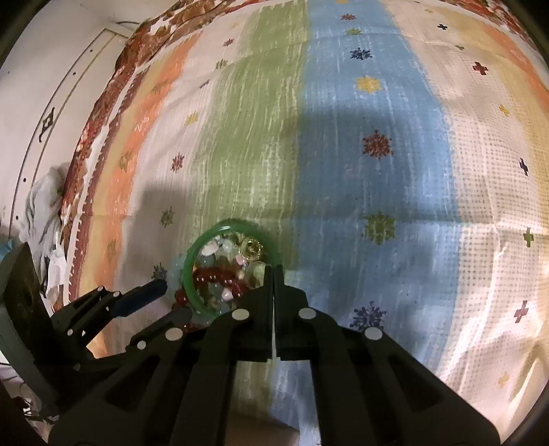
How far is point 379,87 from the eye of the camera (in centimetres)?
13.4

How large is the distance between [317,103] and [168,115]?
0.671ft

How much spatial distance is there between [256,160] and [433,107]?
0.156 metres

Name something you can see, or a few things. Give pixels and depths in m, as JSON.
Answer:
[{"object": "striped cloth", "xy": [343, 137], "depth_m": 0.140}]

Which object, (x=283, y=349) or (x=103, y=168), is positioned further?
(x=103, y=168)

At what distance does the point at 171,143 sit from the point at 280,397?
0.278 meters

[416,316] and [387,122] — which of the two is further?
[387,122]

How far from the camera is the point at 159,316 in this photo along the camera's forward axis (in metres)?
0.175

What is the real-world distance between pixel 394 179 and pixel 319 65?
5.40 inches

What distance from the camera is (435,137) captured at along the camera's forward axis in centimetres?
11.1

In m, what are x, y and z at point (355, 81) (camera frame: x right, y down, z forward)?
(0.070, -0.123, 0.144)

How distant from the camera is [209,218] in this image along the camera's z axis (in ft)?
0.565

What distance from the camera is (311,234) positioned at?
138 mm

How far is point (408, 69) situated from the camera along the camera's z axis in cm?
12.5

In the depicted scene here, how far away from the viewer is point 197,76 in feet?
0.782

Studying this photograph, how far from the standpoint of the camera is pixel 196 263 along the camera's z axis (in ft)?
0.510

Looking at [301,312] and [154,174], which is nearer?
[301,312]

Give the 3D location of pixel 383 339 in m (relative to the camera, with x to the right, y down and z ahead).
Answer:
(0.040, 0.042, 0.060)
